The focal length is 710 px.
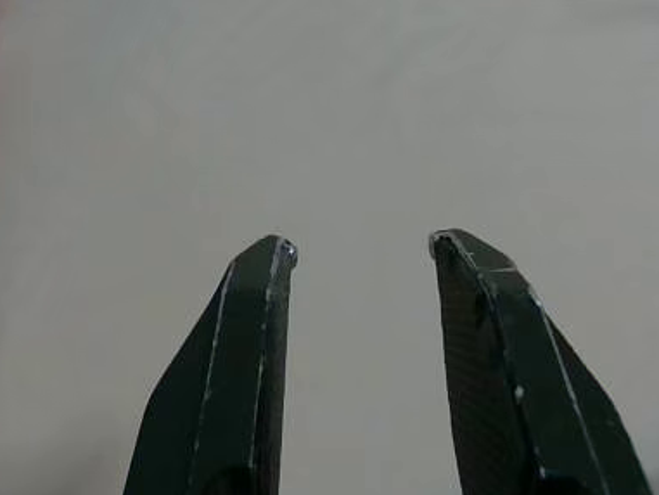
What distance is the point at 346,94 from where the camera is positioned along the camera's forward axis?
442mm

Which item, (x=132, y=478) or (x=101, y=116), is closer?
(x=132, y=478)

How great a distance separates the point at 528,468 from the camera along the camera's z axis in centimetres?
7.1

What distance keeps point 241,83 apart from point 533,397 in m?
0.405

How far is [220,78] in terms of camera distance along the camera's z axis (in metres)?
0.457

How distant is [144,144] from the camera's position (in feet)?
1.432

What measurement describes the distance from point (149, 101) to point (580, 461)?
424 mm

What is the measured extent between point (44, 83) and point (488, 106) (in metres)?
0.292

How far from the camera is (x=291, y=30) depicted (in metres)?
0.473

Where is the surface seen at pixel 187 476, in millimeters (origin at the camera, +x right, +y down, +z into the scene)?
(-13, 21, 67)

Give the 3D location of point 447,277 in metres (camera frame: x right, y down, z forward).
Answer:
(0.017, 0.004, 0.104)

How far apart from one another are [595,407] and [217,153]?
0.375m

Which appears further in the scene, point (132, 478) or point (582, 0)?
point (582, 0)

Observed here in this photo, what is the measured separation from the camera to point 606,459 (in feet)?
0.226

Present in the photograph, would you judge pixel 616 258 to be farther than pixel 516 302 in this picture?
Yes

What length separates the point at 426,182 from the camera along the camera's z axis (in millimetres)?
407

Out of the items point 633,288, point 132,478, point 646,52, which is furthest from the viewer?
point 646,52

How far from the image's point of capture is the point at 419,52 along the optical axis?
0.454 meters

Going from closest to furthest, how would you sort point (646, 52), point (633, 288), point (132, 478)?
point (132, 478)
point (633, 288)
point (646, 52)

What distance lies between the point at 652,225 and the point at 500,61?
0.139m

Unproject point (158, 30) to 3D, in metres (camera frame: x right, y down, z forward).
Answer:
(-0.118, -0.151, 0.482)

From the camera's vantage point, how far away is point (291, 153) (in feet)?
1.391

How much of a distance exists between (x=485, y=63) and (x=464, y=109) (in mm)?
41
